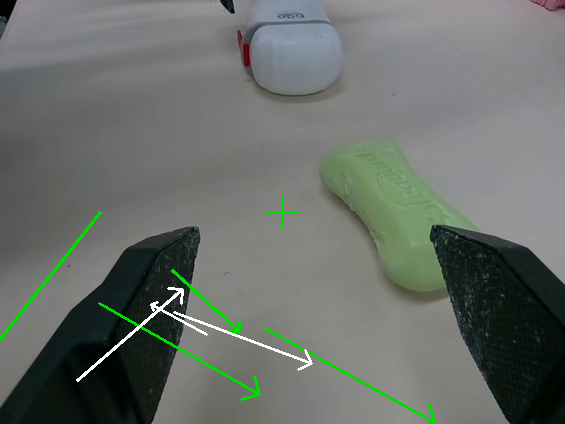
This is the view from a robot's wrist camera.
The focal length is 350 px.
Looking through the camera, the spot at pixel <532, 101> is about 26 cm away.
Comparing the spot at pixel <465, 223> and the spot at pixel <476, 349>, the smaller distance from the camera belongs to the spot at pixel <476, 349>.
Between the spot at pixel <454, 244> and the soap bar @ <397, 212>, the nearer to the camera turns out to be the spot at pixel <454, 244>.
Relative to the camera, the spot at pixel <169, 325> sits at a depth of 8 cm.
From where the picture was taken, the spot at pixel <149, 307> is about 7 cm away.
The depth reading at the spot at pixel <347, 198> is 17 cm.
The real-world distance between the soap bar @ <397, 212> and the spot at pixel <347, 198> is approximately 3 cm.
